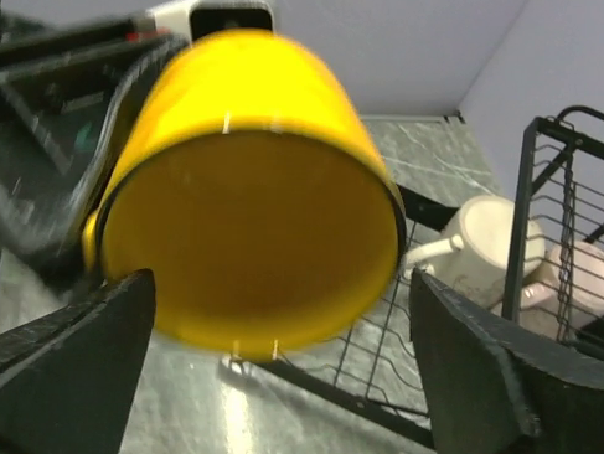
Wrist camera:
How far back from the lens is the cream mug at <485, 238>? Report lengths in centimetres. -> 52.7 cm.
Need depth of point <396, 78> from the camera. Report lengths in centimetres. -> 81.3 cm.
What distance separates point <87, 340> from the cream mug at <485, 238>? Report lengths in centimetres. -> 48.9 cm.
In this image, which is closer: point <574, 308> or point <476, 340>? -> Point <476, 340>.
